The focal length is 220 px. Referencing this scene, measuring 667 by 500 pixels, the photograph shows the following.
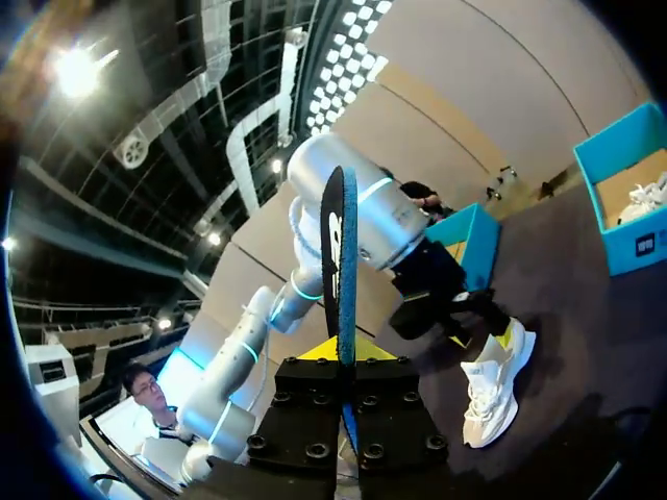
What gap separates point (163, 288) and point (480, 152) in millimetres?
7619

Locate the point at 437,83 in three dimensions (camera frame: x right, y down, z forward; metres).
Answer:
(0.667, -1.296, 1.170)

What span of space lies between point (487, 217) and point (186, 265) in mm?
6966

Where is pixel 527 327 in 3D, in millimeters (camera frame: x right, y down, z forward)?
(418, 167, 364)

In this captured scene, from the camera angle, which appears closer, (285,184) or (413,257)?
(413,257)

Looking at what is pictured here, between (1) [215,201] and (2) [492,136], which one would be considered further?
(1) [215,201]

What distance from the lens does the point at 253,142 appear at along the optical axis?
492.4cm

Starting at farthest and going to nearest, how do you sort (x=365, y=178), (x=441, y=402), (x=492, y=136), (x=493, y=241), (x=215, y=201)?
1. (x=215, y=201)
2. (x=492, y=136)
3. (x=493, y=241)
4. (x=441, y=402)
5. (x=365, y=178)

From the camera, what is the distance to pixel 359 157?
252 millimetres

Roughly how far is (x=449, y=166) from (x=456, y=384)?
220.6 cm

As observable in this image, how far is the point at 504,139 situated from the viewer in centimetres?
121.3

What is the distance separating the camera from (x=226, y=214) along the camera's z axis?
18.627 feet

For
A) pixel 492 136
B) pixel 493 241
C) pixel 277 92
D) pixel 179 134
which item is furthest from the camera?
pixel 277 92

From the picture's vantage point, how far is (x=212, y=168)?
14.745ft

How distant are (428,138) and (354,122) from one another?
2.591ft

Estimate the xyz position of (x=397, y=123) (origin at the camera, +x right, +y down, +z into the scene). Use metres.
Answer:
(0.508, -1.373, 1.933)

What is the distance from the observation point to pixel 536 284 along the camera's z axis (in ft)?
1.320

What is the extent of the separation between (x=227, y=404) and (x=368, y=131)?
231.9 cm

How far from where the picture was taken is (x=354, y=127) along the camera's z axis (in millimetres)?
1958

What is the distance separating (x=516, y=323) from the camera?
33.3 centimetres

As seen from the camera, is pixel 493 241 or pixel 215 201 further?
pixel 215 201

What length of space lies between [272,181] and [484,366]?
261.32 inches

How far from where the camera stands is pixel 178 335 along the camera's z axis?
4.937m
